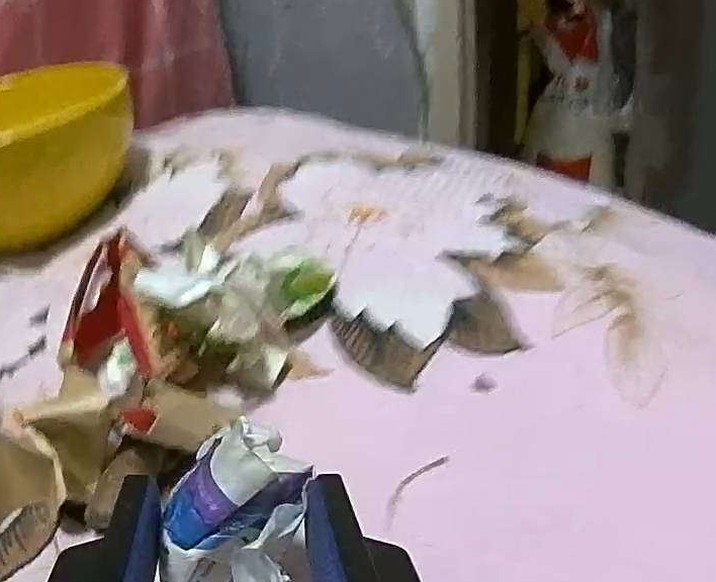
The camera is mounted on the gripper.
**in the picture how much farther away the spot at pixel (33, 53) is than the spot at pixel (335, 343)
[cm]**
Approximately 17.9cm.

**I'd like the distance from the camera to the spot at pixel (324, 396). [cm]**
Approximately 17.7cm.

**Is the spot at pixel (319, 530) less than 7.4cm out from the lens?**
No.

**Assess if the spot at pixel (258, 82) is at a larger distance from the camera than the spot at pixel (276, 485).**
Yes.

